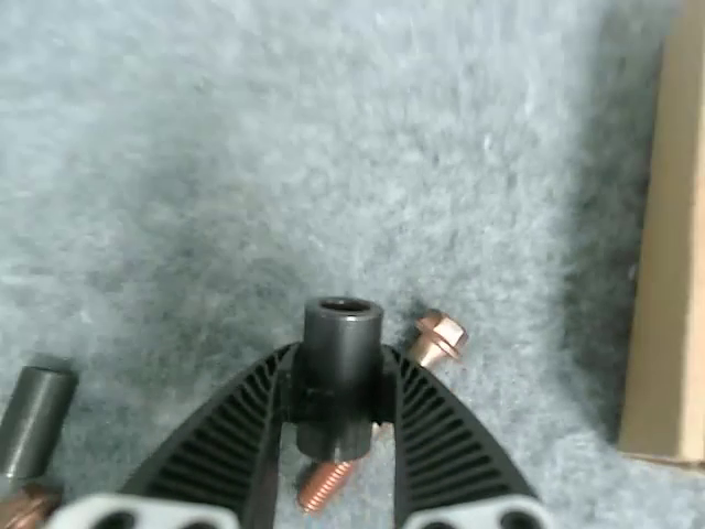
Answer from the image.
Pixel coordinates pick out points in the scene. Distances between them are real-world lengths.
distance from the spot at (594, 191) to the spot at (556, 309) is roughly 4.5 centimetres
distance from the spot at (455, 456) to the spot at (166, 245) is roughly 13.9 centimetres
distance from the spot at (588, 168) to the spot at (190, 78) is roughly 16.0 centimetres
The range from the camera to the spot at (535, 27) is 19.5 centimetres.
Judging by eye, the spot at (166, 245) is 18.6 centimetres from the camera.
